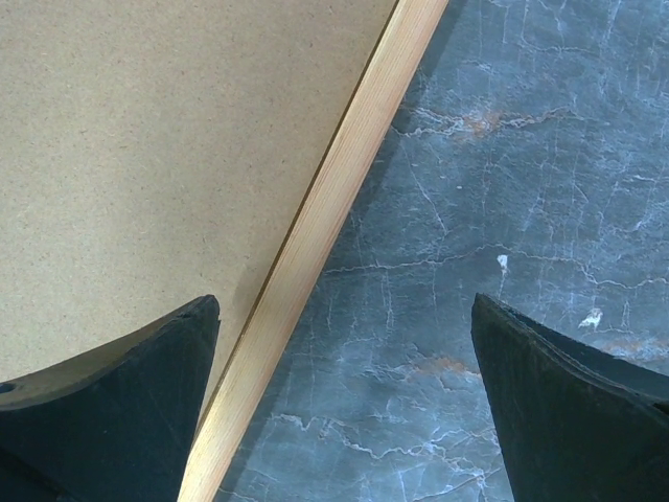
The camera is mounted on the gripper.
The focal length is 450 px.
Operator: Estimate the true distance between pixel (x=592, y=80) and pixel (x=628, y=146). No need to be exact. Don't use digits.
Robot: thirty-one millimetres
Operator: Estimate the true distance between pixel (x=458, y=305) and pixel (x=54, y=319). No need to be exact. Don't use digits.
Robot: one hundred fifty-eight millimetres
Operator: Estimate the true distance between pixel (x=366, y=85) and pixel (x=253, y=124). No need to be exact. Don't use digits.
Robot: forty-four millimetres
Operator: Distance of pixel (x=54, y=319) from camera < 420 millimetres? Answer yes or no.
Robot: yes
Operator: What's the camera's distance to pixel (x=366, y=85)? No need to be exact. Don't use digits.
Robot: one hundred sixty millimetres
